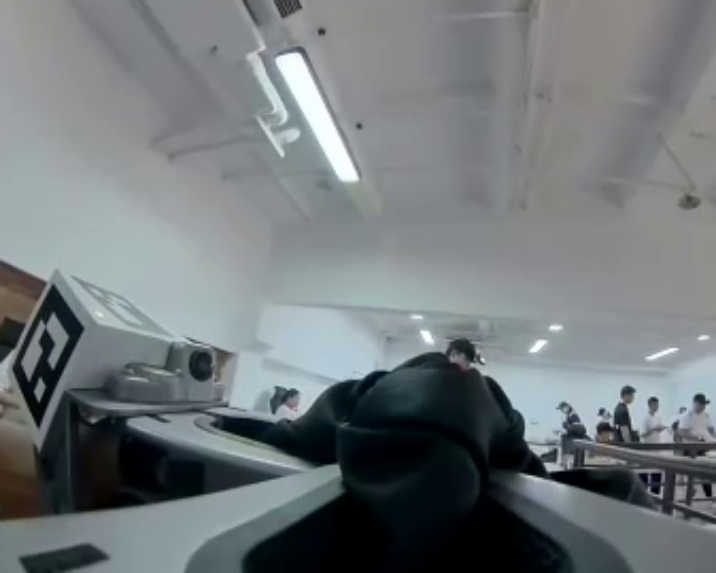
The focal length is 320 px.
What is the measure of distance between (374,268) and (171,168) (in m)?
2.318

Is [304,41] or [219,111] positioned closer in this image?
[304,41]

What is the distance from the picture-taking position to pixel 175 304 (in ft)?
9.812

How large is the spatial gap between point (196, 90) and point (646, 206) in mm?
4632

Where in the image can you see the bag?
(413, 446)

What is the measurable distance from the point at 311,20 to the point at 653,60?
8.340 feet

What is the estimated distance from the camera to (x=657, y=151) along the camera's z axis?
6.646 feet

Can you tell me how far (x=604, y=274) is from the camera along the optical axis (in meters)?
2.821

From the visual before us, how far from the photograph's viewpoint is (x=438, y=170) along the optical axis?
308.8 centimetres

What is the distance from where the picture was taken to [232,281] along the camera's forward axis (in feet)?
12.028

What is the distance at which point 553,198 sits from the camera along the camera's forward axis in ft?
10.202

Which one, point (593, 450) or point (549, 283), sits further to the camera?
point (549, 283)

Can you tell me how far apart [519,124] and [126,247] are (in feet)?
11.169

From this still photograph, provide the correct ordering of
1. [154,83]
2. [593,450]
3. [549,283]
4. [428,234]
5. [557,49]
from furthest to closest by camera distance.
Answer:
[428,234], [549,283], [154,83], [593,450], [557,49]

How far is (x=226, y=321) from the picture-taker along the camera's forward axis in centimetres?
359.1

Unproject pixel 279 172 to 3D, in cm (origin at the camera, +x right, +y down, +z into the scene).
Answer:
(-82.6, -116.6, 327.1)

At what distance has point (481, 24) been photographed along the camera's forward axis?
1735 mm

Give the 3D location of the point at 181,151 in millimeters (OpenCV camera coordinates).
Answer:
(-1576, -1183, 2656)
